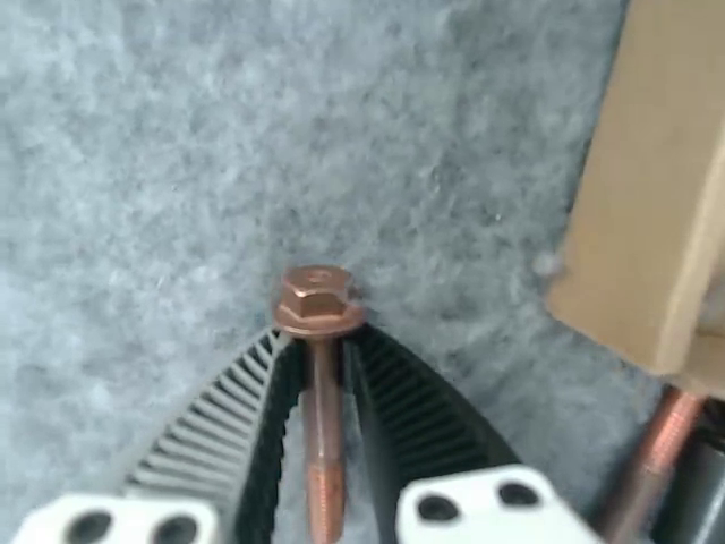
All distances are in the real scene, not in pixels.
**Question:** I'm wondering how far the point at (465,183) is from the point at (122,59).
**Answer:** 7.5 centimetres

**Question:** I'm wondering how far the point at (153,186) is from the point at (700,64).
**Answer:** 10.5 centimetres

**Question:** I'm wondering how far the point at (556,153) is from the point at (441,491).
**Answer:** 7.4 centimetres

